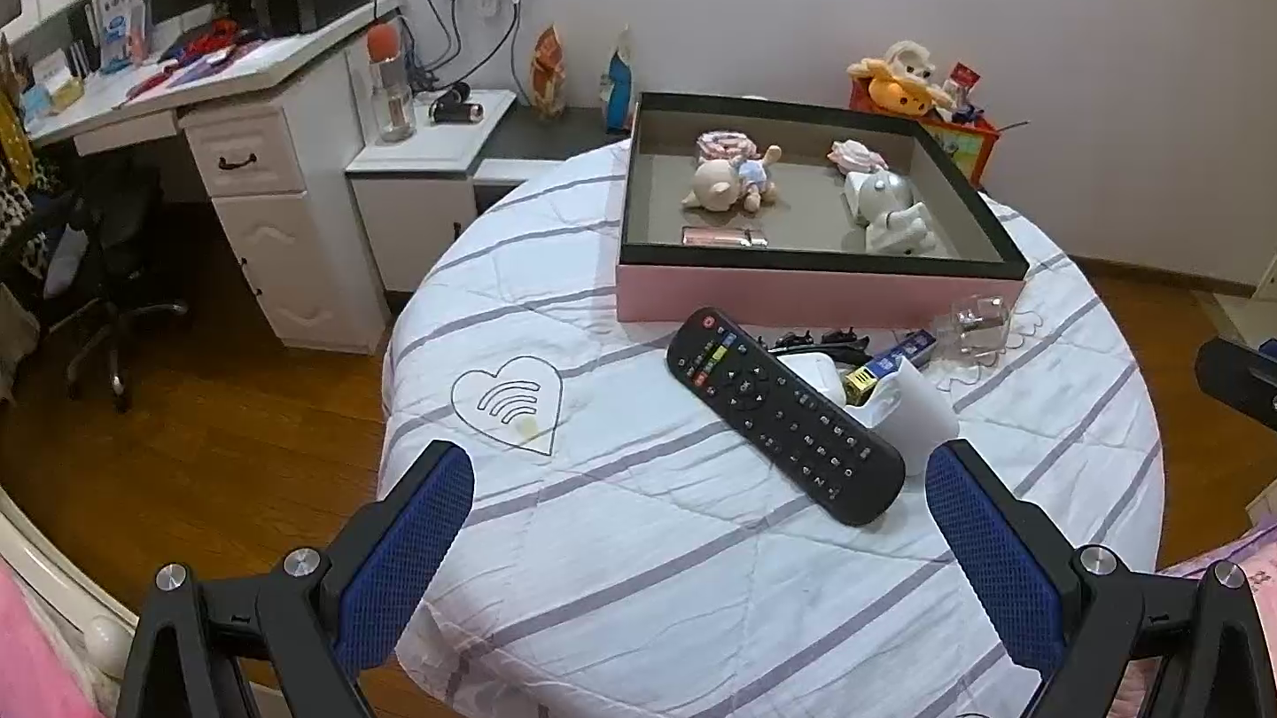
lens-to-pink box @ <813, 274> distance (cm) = 32.3
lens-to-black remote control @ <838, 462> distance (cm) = 25.3
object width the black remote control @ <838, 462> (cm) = 4.2
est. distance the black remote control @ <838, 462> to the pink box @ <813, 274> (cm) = 11.7
